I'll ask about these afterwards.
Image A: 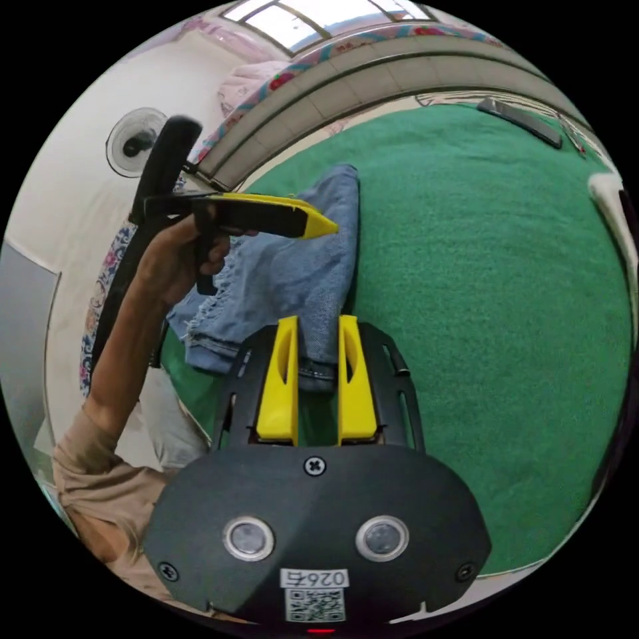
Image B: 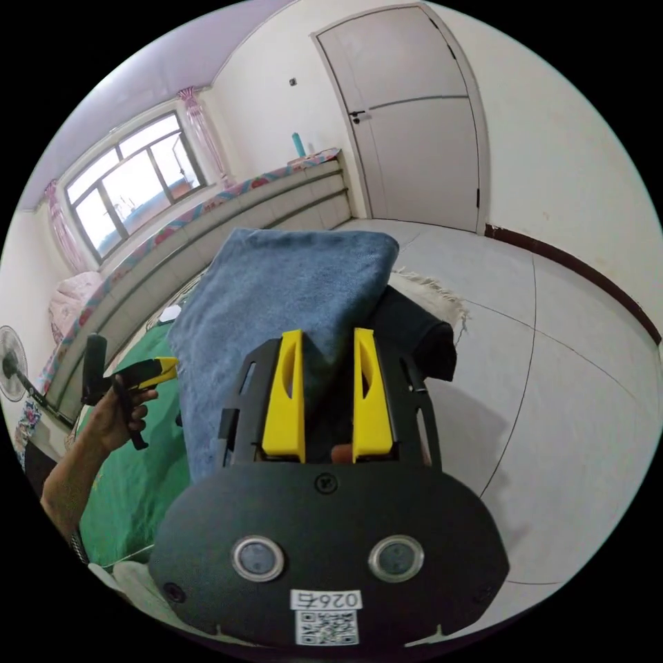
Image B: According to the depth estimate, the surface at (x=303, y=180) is 159.9 cm from the camera.
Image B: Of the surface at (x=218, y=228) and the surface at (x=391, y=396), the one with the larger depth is the surface at (x=218, y=228).
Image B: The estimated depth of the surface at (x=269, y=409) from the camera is 7.2 cm.
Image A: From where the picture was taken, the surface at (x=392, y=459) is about 4.6 cm away.
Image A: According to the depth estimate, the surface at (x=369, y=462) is 4.5 cm from the camera.
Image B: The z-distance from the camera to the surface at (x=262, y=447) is 6.0 cm.
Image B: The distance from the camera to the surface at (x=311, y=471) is 4.7 cm.
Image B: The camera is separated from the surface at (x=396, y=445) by 6.1 cm.
